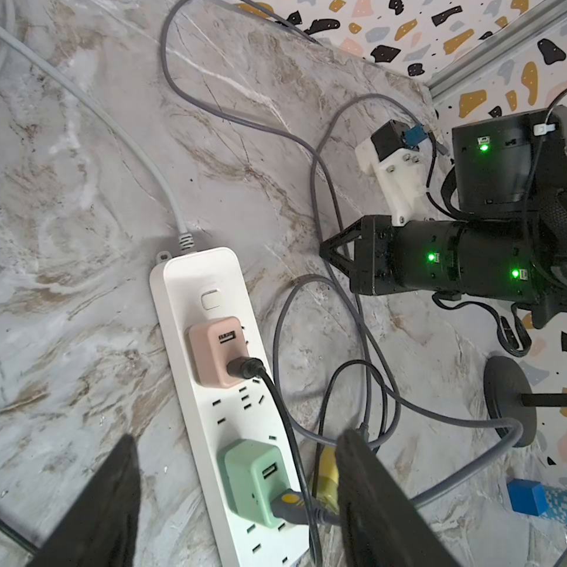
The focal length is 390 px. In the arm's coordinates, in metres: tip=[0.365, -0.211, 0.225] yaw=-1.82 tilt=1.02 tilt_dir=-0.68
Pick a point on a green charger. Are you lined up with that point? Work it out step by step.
Green charger: pixel (250, 480)
Spot straight below the gripper: (54, 431)
Gap right in the image ≈ 0.110 m
Gap up in the image ≈ -0.028 m
Image right, in the arm's axes = (cos(yaw), sin(yaw)) = (cos(-1.82), sin(-1.82)) = (-0.247, -0.969)
Image up, in the arm's axes = (-sin(yaw), cos(yaw)) = (0.969, -0.247)
Move = gap right × image right + gap up × image up = 0.110 × (-0.247, -0.969) + (-0.028) × (0.969, -0.247) = (-0.054, -0.100) m
Goal = tip + move = (0.365, -0.211) + (-0.054, -0.100) = (0.311, -0.311) m
Length of the move = √((-0.054)² + (-0.100)²) = 0.114 m
Lined up (within 0.02 m)? 0.114 ≥ 0.02, so no
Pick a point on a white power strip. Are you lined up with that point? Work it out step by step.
White power strip: pixel (212, 284)
Spot straight below the gripper: (54, 431)
Gap right in the image ≈ 0.096 m
Gap up in the image ≈ 0.100 m
Image right, in the arm's axes = (cos(yaw), sin(yaw)) = (cos(-1.82), sin(-1.82)) = (-0.247, -0.969)
Image up, in the arm's axes = (-sin(yaw), cos(yaw)) = (0.969, -0.247)
Move = gap right × image right + gap up × image up = 0.096 × (-0.247, -0.969) + 0.100 × (0.969, -0.247) = (0.073, -0.118) m
Goal = tip + move = (0.365, -0.211) + (0.073, -0.118) = (0.438, -0.329) m
Length of the move = √(0.073² + (-0.118)²) = 0.139 m
Lined up (within 0.02 m)? 0.139 ≥ 0.02, so no
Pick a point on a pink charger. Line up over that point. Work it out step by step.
Pink charger: pixel (218, 350)
Spot straight below the gripper: (54, 431)
Gap right in the image ≈ 0.077 m
Gap up in the image ≈ 0.044 m
Image right, in the arm's axes = (cos(yaw), sin(yaw)) = (cos(-1.82), sin(-1.82)) = (-0.247, -0.969)
Image up, in the arm's axes = (-sin(yaw), cos(yaw)) = (0.969, -0.247)
Move = gap right × image right + gap up × image up = 0.077 × (-0.247, -0.969) + 0.044 × (0.969, -0.247) = (0.024, -0.085) m
Goal = tip + move = (0.365, -0.211) + (0.024, -0.085) = (0.389, -0.296) m
Length of the move = √(0.024² + (-0.085)²) = 0.088 m
Lined up to begin with (within 0.02 m)? 0.088 ≥ 0.02, so no
